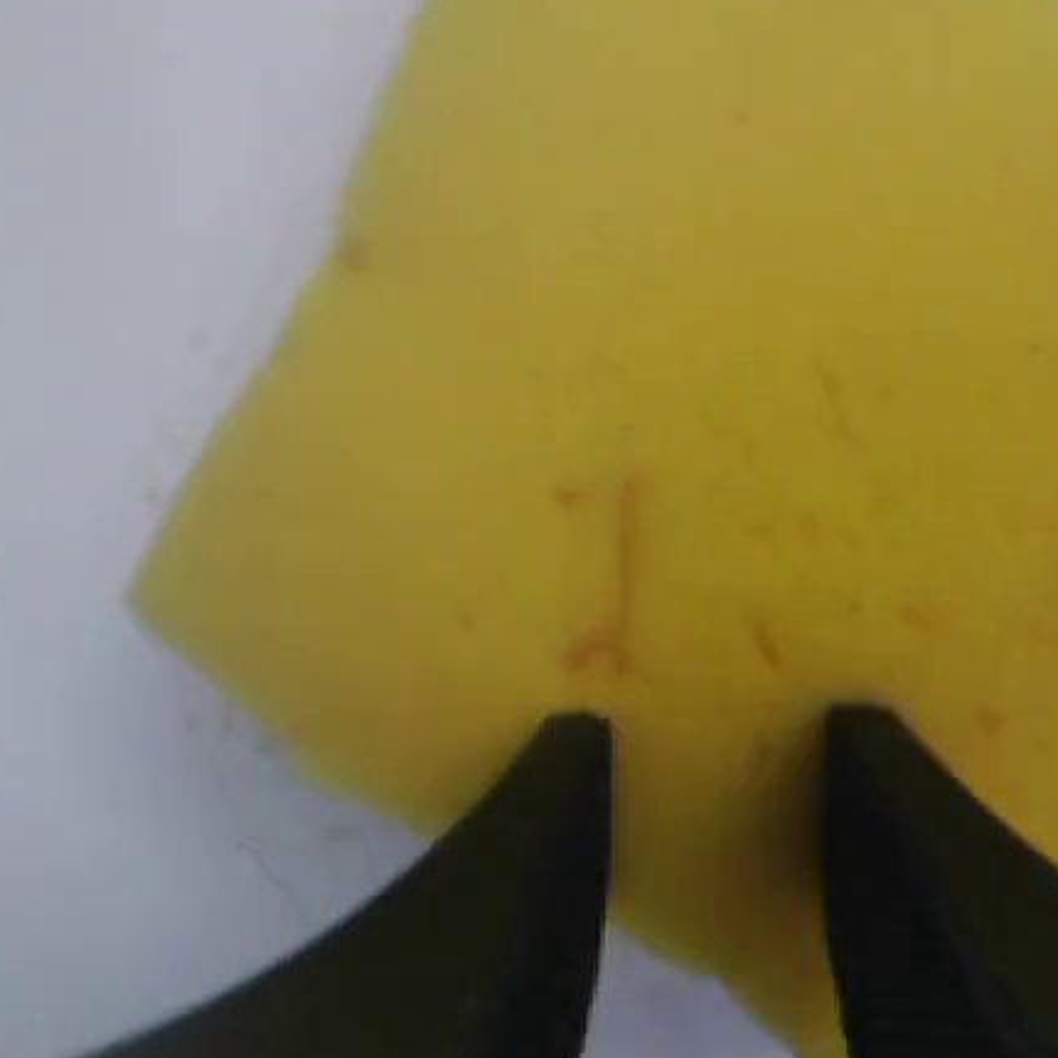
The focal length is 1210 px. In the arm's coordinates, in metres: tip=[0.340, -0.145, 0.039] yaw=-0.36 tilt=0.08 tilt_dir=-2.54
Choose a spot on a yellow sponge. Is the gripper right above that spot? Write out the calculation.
Yellow sponge: at (766, 357)
Where the gripper would land: (730, 752)
Error right in the picture ≈ 0.002 m
Error up in the picture ≈ 0.042 m
Picture right, in the arm's axes = (cos(yaw), sin(yaw)) = (cos(-0.36), sin(-0.36)) = (0.936, -0.352)
Picture up, in the arm's axes = (-sin(yaw), cos(yaw)) = (0.352, 0.936)
Move = error right × picture right + error up × picture up = 0.002 × (0.936, -0.352) + 0.042 × (0.352, 0.936) = (0.017, 0.039) m
Goal = tip + move = (0.340, -0.145) + (0.017, 0.039) = (0.357, -0.106) m
Length of the move = √(0.017² + 0.039²) = 0.043 m
Lined up (within 0.02 m)? 0.043 ≥ 0.02, so no
